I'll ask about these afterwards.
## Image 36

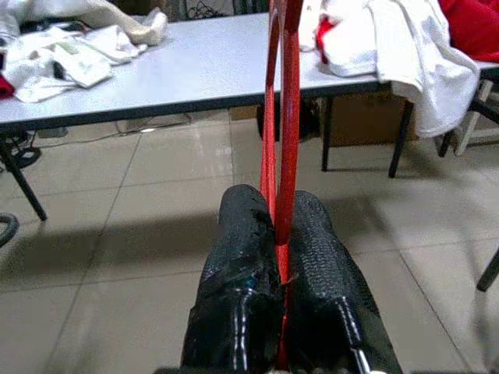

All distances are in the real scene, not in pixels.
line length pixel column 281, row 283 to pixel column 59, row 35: 76 centimeters.
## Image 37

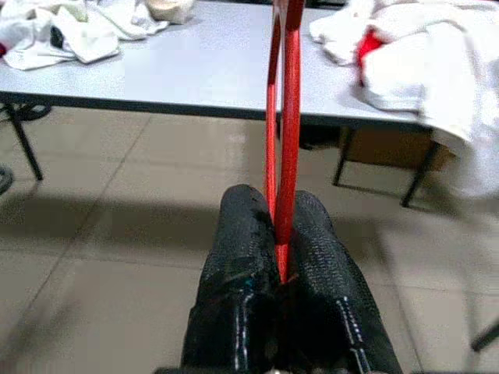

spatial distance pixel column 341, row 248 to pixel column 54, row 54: 57 centimeters.
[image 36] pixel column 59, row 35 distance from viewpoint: 64 centimeters.
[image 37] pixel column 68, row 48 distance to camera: 49 centimeters.
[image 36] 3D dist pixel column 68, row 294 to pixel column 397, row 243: 115 centimeters.
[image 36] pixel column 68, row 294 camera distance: 106 centimeters.
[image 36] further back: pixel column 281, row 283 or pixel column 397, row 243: Pixel column 397, row 243.
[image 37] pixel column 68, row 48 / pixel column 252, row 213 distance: 55 centimeters.
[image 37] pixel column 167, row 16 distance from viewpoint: 66 centimeters.
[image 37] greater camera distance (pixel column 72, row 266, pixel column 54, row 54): Pixel column 72, row 266.
